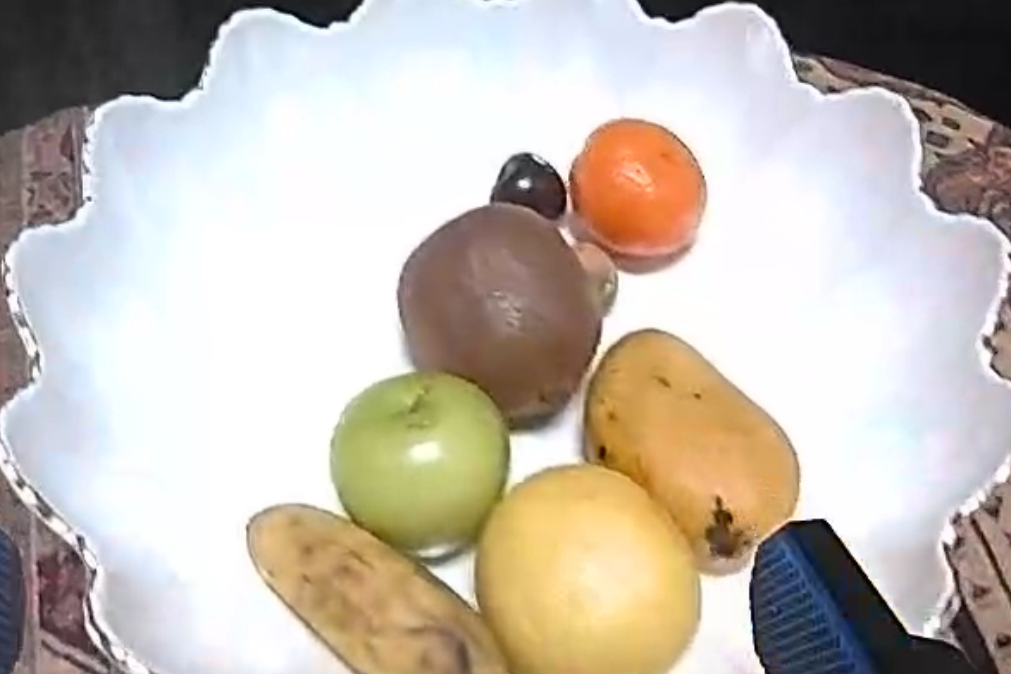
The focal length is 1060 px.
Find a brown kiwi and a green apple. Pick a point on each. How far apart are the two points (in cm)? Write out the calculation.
Brown kiwi: at (500, 311), depth ≈ 29.4 cm
Green apple: at (419, 461), depth ≈ 26.5 cm
Difference in the image plane ≈ 4.3 cm
Depth difference = 29.4 - 26.5 = 2.9 cm
Distance = sqrt(difference in the image plane^2 + depth difference^2) = sqrt(4.3^2 + 2.9^2) = 5.2 cm
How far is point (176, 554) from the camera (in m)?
0.27
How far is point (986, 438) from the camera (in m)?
0.24
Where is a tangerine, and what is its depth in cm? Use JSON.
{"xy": [638, 190], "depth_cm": 33.6}
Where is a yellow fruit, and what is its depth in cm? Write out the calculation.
Pixel: (586, 586)
Opposite edges: (489, 630), (688, 539)
Apparent span = sqrt((688 - 489)^2 + (630 - 539)^2) = 219 px
Real span ≈ 5.2 cm
Distance = focal length * real span / apparent span = 1060 * 5.2 / 219 = 25.2 cm
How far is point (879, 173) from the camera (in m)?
0.32
